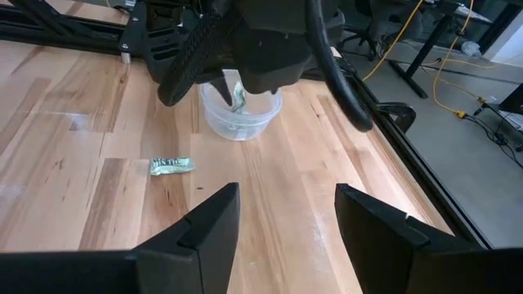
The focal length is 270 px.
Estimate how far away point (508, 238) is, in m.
1.564
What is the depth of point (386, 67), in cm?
306.0
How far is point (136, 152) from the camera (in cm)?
29.3
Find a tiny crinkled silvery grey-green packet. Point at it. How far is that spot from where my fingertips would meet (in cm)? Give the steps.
Where the fingertips would meet: at (291, 192), depth ≈ 10.9 cm
Tiny crinkled silvery grey-green packet: at (178, 164), depth ≈ 29.1 cm
Ahead = object depth - fingertip depth = 29.1 - 10.9 = 18.2 cm
Right of the fingertips ≈ -10.7 cm
Down from the fingertips ≈ 0.0 cm
Distance = sqrt(ahead^2 + right^2 + down^2) = sqrt(18.2^2 + (-10.7)^2 + 0.0^2) = 21.1 cm
